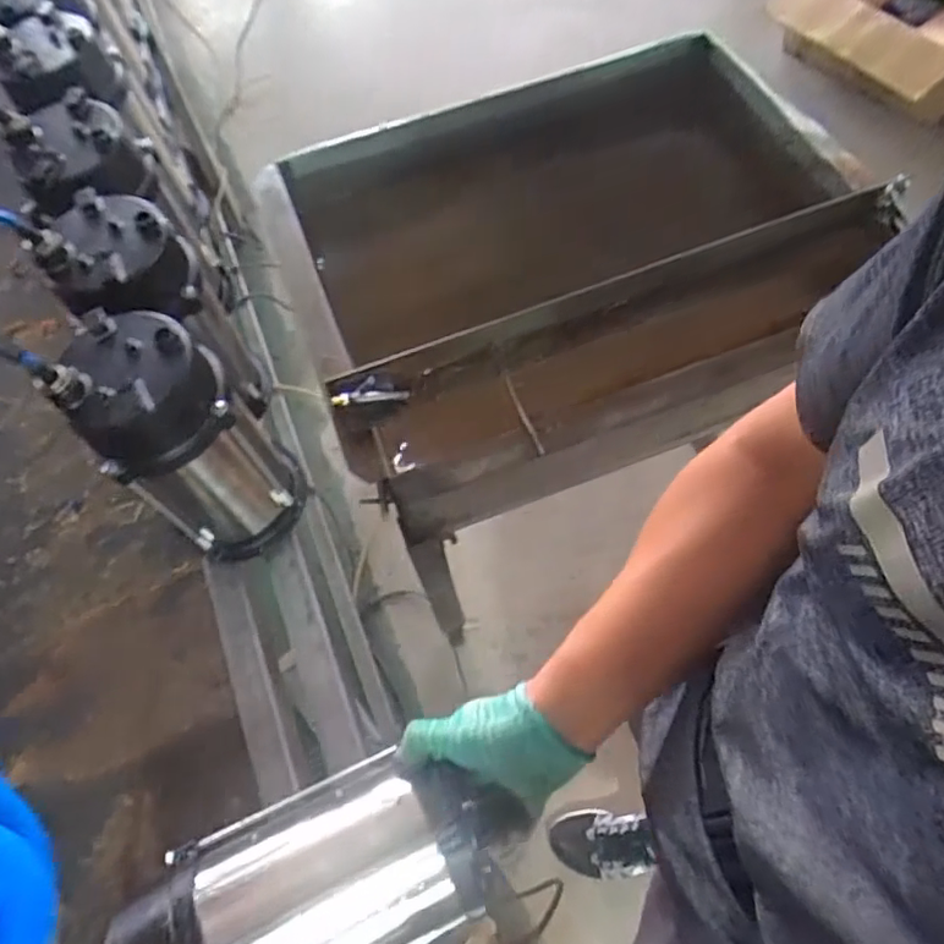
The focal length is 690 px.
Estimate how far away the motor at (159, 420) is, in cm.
65.1
